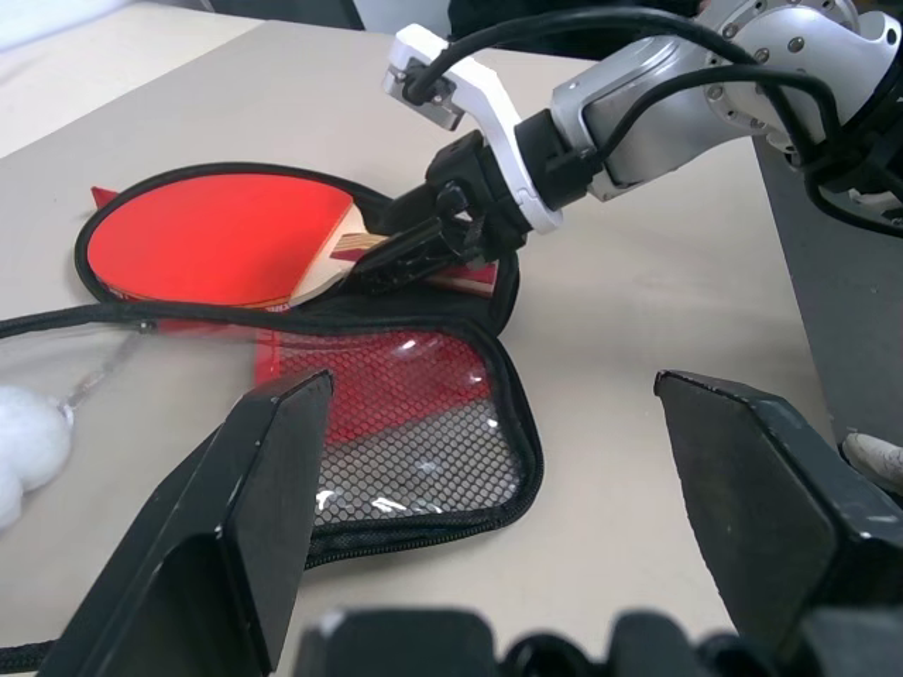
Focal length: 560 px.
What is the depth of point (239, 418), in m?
0.074
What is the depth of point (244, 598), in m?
0.063
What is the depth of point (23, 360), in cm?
28.3
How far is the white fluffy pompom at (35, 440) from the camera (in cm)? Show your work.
Physical size: about 4.1 cm
Opposite edges: (35, 394), (35, 487)
Size in pixels = 487 - 394 = 93 px
Distance from the camera = focal length * physical size / size in pixels = 560 * 4.1 / 93 = 24.7 cm
